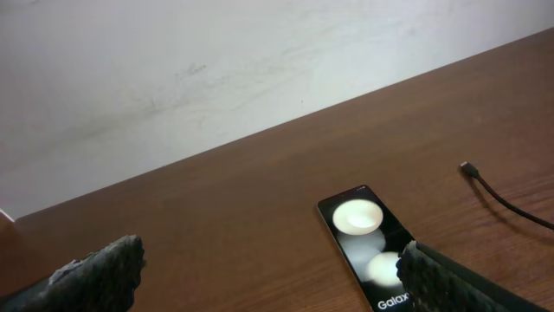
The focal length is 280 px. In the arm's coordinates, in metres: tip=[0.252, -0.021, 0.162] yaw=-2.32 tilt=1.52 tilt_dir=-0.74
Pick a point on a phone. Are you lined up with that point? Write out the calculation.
Phone: pixel (372, 237)
Spot straight below the gripper: below the image
Gap right in the image ~ 0.051 m
Gap up in the image ~ 0.152 m
Image right, in the arm's axes = (cos(yaw), sin(yaw)) = (cos(-2.32), sin(-2.32)) = (-0.681, -0.732)
Image up, in the arm's axes = (-sin(yaw), cos(yaw)) = (0.732, -0.681)
Move = gap right * image right + gap up * image up = 0.051 * (-0.681, -0.732) + 0.152 * (0.732, -0.681) = (0.077, -0.141) m
New position = tip + move = (0.252, -0.021) + (0.077, -0.141) = (0.329, -0.162) m
Distance to move = sqrt(0.077**2 + (-0.141)**2) = 0.161 m
Lined up (within 0.02 m)? 0.161 >= 0.02, so no
